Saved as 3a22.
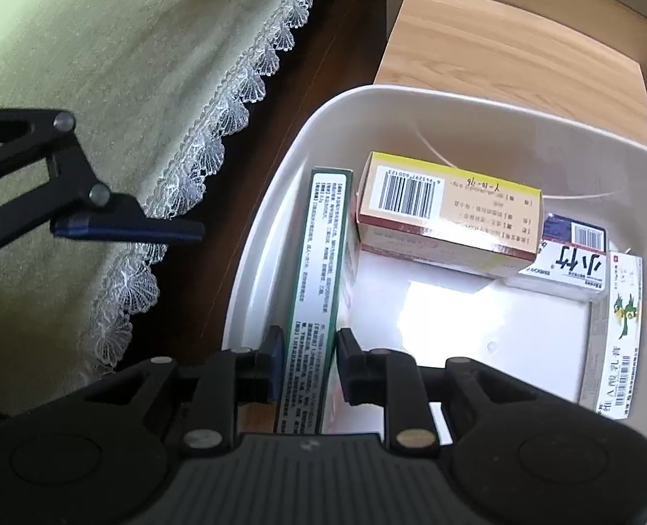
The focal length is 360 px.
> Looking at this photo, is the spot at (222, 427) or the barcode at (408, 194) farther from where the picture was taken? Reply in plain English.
Between the spot at (222, 427) and the barcode at (408, 194), the more distant from the lens is the barcode at (408, 194).
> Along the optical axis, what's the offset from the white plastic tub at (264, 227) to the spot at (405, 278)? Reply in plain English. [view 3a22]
Along the viewing axis, the spot at (405, 278) lies beyond the white plastic tub at (264, 227) by 9.4cm.
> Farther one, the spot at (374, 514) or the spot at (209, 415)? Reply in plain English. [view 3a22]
As for the spot at (374, 514) and the spot at (209, 415), the farther away is the spot at (209, 415).
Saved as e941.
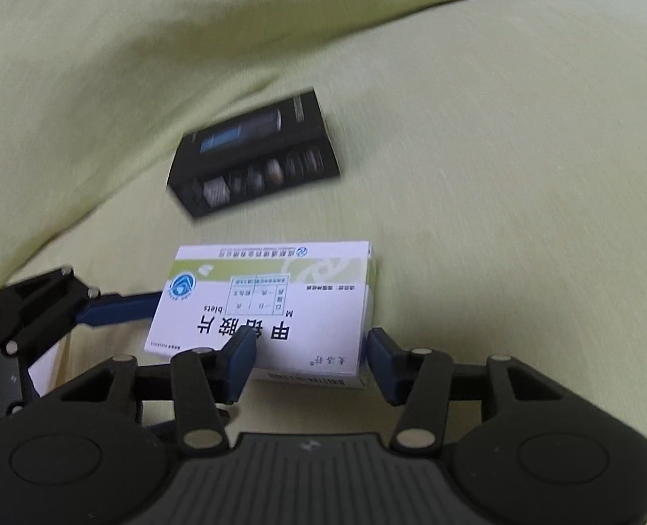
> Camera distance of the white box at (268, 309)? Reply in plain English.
From where the picture was taken, the white box at (268, 309) is about 14.8cm away.
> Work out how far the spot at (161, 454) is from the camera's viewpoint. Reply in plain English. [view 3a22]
The spot at (161, 454) has a depth from the camera of 5.0cm.
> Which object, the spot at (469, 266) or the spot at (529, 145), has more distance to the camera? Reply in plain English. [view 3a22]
Of the spot at (469, 266) and the spot at (529, 145), the one with the larger depth is the spot at (469, 266).
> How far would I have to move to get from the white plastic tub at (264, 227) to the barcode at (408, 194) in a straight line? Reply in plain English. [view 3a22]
As the crow flies, the white plastic tub at (264, 227) to the barcode at (408, 194) is 8.2cm.
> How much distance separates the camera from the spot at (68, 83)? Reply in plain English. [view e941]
Relative to the camera, the spot at (68, 83) sits at a depth of 29.0cm.
